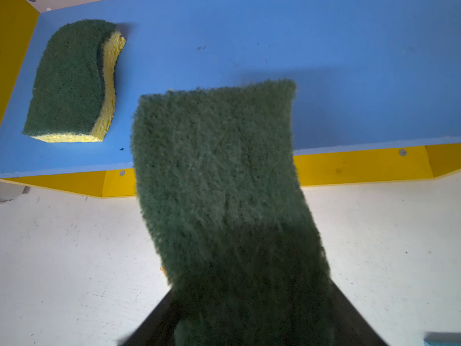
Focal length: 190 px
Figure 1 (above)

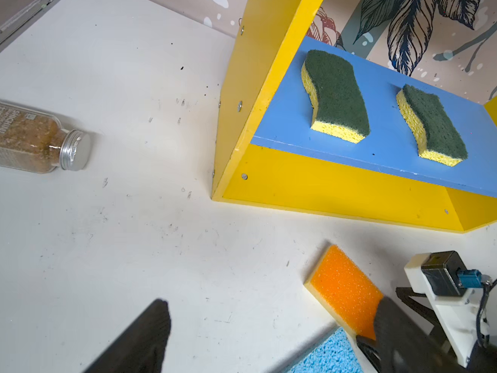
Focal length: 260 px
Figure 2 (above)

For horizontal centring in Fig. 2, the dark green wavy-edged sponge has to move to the left.
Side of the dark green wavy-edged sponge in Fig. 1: left.
